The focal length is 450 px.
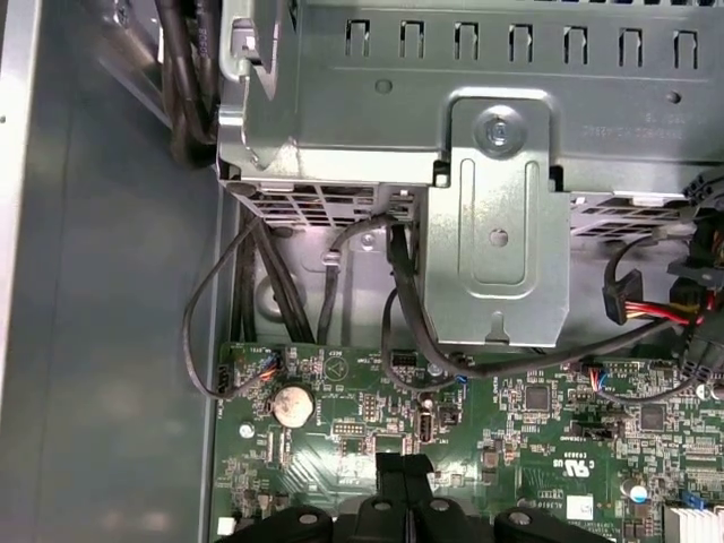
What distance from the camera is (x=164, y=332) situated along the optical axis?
6.86 inches

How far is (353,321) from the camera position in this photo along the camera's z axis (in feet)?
0.800

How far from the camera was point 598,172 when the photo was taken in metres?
0.153

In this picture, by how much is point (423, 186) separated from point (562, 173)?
4.8 cm

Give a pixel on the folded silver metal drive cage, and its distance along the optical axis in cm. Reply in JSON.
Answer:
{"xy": [497, 227], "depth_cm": 14.9}

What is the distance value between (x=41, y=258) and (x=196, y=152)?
0.276 feet

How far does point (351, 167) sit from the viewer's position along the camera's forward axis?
154 mm

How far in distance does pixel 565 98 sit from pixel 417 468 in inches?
5.16

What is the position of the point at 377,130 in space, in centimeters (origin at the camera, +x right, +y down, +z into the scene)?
(0.5, -5.0, 15.3)

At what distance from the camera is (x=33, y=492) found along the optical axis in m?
0.106

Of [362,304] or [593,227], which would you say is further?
[362,304]

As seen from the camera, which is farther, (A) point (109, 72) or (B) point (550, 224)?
(B) point (550, 224)

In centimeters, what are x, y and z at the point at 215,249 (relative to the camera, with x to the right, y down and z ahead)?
(-7.3, -1.4, 22.4)

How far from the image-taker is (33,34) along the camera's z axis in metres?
0.092

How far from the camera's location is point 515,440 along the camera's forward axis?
0.736ft

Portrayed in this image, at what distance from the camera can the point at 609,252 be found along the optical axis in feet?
0.804

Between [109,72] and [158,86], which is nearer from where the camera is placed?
[109,72]

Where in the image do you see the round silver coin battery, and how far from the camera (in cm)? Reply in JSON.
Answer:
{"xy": [294, 404], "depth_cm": 22.1}

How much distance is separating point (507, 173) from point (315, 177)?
0.065 m
